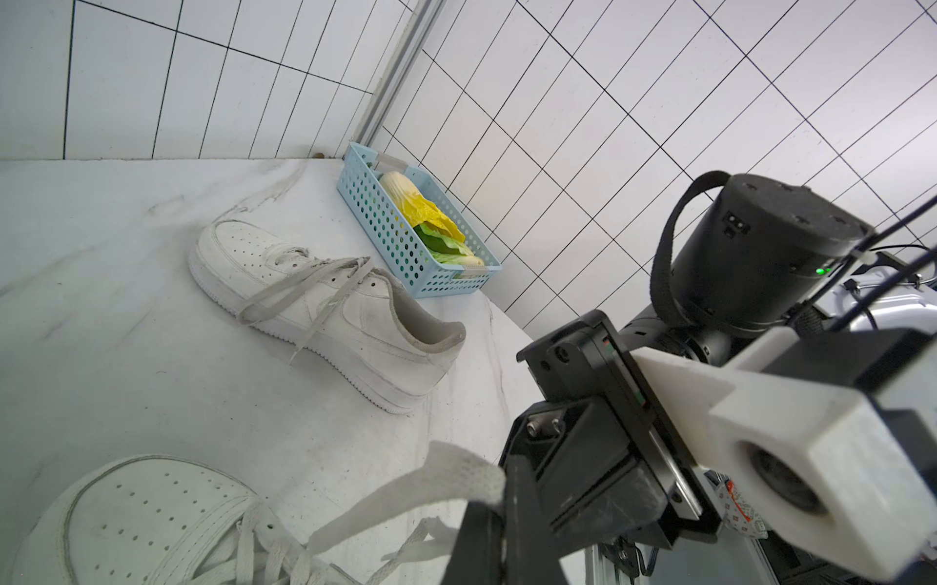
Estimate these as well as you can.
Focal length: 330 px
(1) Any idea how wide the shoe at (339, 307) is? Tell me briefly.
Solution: The estimated width of the shoe at (339, 307) is 9.8 cm.
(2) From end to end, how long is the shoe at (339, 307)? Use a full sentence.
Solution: The estimate for the length of the shoe at (339, 307) is 26.3 cm.
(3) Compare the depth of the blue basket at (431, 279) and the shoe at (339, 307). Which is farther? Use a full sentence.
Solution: Between the blue basket at (431, 279) and the shoe at (339, 307), the greater distance from the camera belongs to the blue basket.
